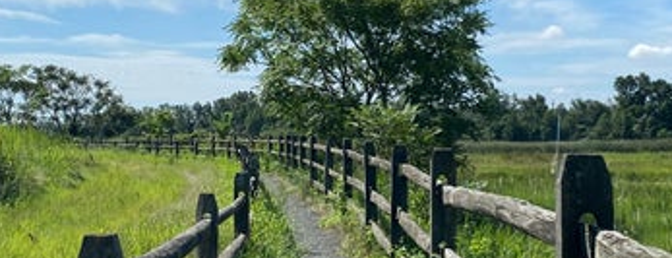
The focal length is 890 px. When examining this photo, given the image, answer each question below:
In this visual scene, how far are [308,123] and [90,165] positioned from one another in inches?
329

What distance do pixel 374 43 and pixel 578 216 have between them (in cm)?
2491

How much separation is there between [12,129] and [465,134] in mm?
15331

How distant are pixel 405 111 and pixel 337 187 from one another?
6.18 feet

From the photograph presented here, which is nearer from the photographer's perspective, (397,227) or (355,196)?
(397,227)

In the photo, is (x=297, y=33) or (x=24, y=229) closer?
(x=24, y=229)

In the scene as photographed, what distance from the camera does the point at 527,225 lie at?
4.14 m

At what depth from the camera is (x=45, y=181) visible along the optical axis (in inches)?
550

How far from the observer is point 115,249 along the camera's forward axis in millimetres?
3348

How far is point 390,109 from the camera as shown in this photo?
53.4ft

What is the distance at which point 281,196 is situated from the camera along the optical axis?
58.0 ft

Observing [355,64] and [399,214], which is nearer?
[399,214]

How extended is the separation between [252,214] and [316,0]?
17.6m

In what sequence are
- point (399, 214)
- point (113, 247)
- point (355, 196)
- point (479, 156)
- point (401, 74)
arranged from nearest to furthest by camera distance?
point (113, 247), point (399, 214), point (355, 196), point (401, 74), point (479, 156)

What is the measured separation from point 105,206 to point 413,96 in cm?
1690

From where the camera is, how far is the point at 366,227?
36.7 feet

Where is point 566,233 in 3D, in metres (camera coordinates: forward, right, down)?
(3.39, 0.88, 0.40)

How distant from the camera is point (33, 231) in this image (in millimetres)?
8948

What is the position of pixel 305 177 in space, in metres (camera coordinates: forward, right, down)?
(21.49, -0.75, 1.17)

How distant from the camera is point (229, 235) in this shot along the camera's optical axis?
9.14 meters

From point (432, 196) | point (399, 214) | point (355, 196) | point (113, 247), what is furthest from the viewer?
point (355, 196)

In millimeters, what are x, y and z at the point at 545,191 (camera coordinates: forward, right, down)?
(15096, 3538, 1049)

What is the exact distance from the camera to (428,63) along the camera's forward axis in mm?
27387
